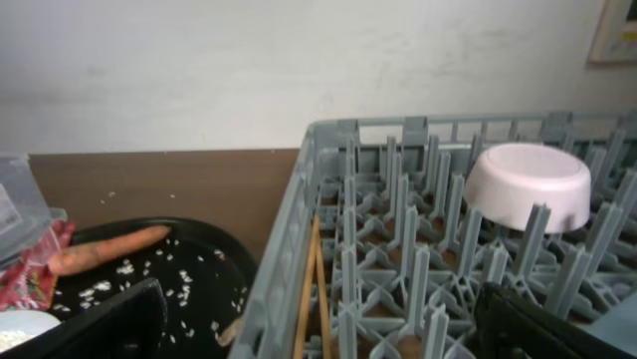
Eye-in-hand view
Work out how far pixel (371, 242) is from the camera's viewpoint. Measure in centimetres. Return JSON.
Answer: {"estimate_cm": 37.0}
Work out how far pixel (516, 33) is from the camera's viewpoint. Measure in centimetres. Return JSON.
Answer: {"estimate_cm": 50.9}
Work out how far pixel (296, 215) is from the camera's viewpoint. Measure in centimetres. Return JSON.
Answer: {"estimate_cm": 30.4}
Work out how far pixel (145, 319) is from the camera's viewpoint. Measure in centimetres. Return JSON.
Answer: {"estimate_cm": 8.4}
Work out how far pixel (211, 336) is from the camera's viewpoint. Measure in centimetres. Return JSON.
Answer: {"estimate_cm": 28.6}
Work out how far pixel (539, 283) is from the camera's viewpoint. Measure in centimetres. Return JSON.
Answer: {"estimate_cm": 29.3}
